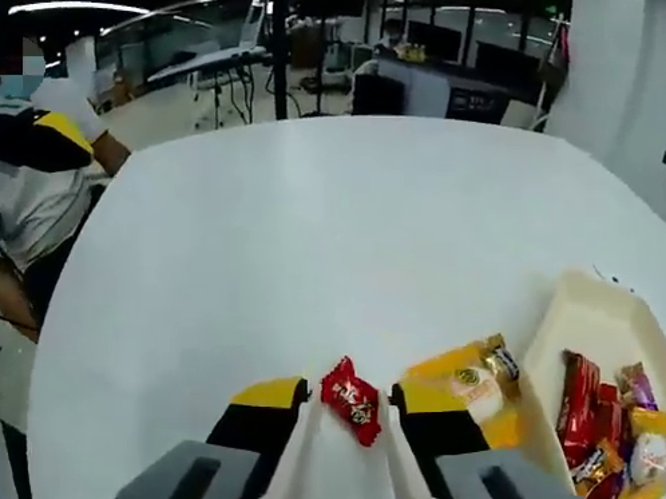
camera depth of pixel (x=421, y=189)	31.1 cm
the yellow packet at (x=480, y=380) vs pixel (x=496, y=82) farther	Pixel (x=496, y=82)
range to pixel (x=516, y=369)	14.0 cm
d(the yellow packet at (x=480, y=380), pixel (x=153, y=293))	23.5 cm
